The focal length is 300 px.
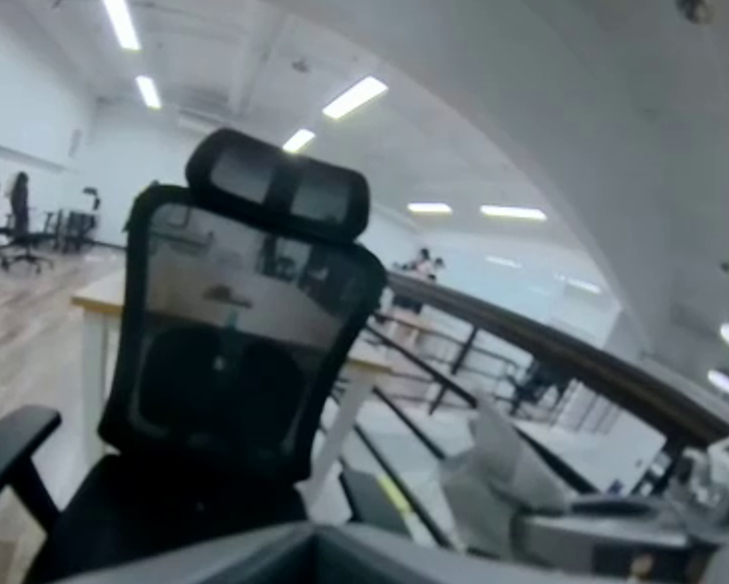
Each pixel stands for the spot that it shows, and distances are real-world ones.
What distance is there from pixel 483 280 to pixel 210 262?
19.100 feet

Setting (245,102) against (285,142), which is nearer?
(245,102)

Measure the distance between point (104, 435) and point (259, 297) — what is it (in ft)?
1.418

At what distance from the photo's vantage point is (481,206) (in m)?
5.532

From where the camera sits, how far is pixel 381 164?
5660 mm

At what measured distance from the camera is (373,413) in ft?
7.123

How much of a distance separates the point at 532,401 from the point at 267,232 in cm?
412.2

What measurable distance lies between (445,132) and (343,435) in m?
4.622

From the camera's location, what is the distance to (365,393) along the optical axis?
825 mm

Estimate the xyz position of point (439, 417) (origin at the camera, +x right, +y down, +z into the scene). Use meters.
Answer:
(0.703, 1.089, 2.531)

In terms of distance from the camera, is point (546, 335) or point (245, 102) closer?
point (546, 335)

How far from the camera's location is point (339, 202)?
0.601 metres

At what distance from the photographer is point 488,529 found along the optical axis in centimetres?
16.1

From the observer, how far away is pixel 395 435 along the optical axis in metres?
1.972

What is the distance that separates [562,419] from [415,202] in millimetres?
4659

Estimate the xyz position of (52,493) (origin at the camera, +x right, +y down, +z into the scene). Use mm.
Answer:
(-1000, 586, 493)

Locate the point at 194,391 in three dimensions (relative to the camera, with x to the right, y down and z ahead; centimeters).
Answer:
(-31.7, 17.5, 47.8)

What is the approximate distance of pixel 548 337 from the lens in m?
0.589

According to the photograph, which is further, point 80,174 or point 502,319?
point 80,174

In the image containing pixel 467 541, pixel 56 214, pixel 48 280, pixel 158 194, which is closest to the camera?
pixel 467 541

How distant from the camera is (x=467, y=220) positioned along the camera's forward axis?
6186mm

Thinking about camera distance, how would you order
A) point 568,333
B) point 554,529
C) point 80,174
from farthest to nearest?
point 80,174 > point 568,333 > point 554,529

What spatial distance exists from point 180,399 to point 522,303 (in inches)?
223.22
